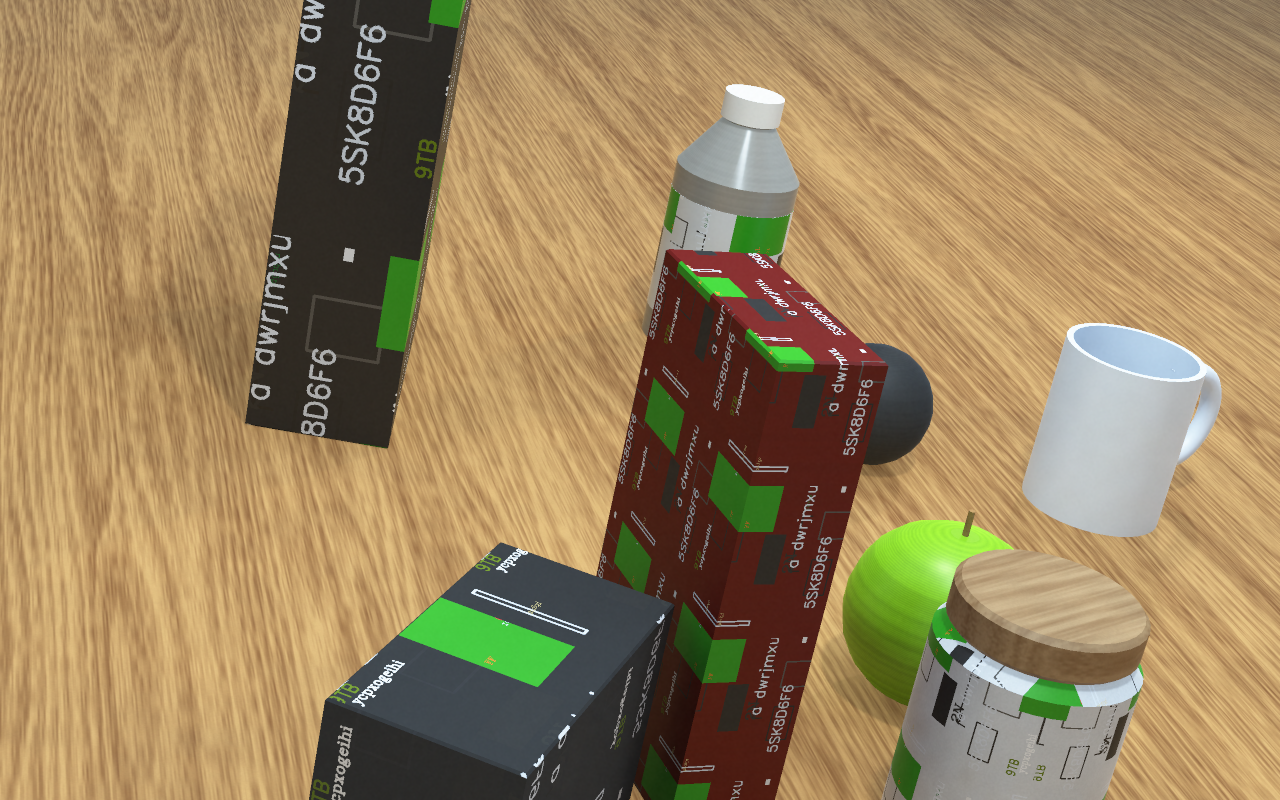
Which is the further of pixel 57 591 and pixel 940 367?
pixel 940 367

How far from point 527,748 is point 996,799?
0.581ft

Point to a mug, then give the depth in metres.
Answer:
[1118,428], 0.981 metres

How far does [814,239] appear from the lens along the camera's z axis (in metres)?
1.319

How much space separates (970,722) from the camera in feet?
2.279

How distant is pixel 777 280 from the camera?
0.710 metres

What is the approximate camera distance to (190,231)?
1126 millimetres

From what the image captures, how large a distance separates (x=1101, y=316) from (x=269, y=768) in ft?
2.393

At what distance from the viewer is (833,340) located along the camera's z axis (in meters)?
0.669

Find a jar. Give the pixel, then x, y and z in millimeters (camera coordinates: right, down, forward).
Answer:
(1022, 684), at (120, 89, 685)

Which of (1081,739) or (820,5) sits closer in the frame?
(1081,739)

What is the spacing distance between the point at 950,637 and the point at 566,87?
0.885 meters

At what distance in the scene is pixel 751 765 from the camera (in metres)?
0.711

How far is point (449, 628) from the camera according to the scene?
65.4 centimetres

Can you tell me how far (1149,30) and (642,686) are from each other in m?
1.597

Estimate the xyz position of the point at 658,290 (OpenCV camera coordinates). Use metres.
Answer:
(0.006, -0.036, 0.723)

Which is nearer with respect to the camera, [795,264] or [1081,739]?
[1081,739]

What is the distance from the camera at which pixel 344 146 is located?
881 mm

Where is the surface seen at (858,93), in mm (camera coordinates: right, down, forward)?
(168, -235, 1674)
